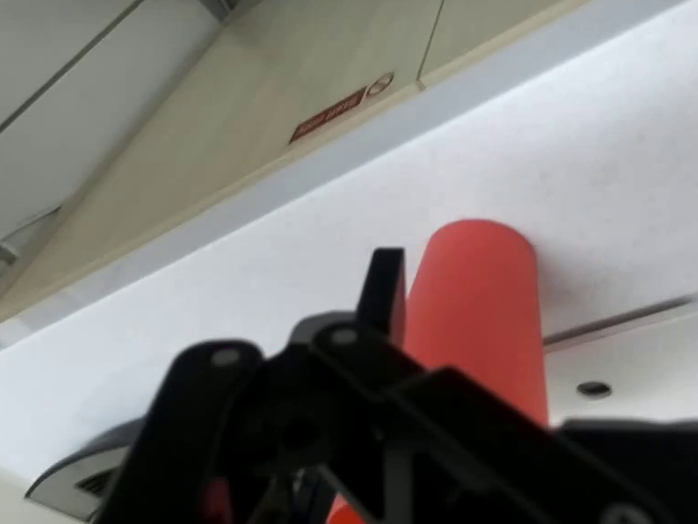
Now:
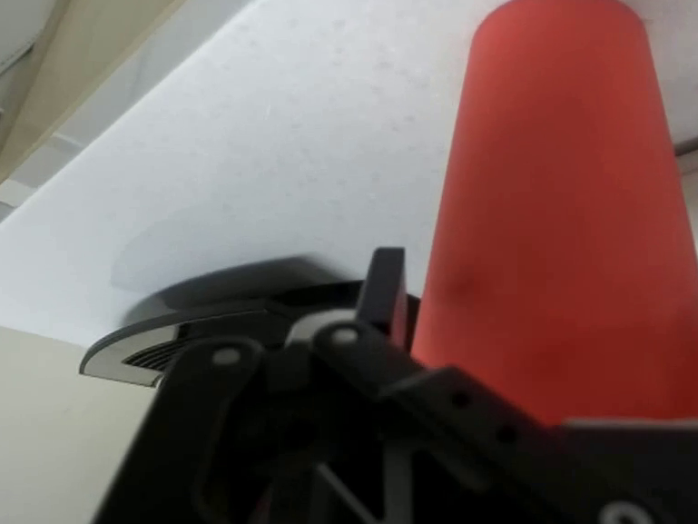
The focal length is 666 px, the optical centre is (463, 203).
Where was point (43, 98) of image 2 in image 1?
[66, 248]
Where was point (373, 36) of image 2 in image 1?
[366, 231]
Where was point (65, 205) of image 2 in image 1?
[92, 327]
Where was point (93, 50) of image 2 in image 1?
[131, 216]
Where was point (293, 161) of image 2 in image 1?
[287, 311]
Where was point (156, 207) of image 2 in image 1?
[166, 338]
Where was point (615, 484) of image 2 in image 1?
on the gripper
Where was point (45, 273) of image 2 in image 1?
[35, 392]
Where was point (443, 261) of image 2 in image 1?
hidden
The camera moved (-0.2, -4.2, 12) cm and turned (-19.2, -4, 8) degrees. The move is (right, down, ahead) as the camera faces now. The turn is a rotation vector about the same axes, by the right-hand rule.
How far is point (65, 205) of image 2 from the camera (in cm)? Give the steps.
Match in image 1: (92, 327)
Lens distortion: small
With the camera's turn undone = (92, 327) rotated by (19.2, 4, -8) degrees = (161, 147)
Parallax in x = 161 − 65 = 96 px
Pixels from centre = 161 − 463 = -302 px
Depth = (focal length × move right − pixels from centre × move ahead) / parallax = (666 × (-0.2) − (-302) × 12) / 96 = (-133.2 − (-3624)) / 96 = 3490.8 / 96 = 36.4 cm
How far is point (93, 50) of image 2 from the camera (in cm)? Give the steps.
Match in image 1: (131, 216)
Lens distortion: small
With the camera's turn undone = (131, 216) rotated by (19.2, 4, -8) degrees = (165, 34)
Parallax in x = 165 − 93 = 72 px
Pixels from centre = 165 − 463 = -298 px
Depth = (focal length × move right − pixels from centre × move ahead) / parallax = (666 × (-0.2) − (-298) × 12) / 72 = (-133.2 − (-3576)) / 72 = 3442.8 / 72 = 47.8 cm
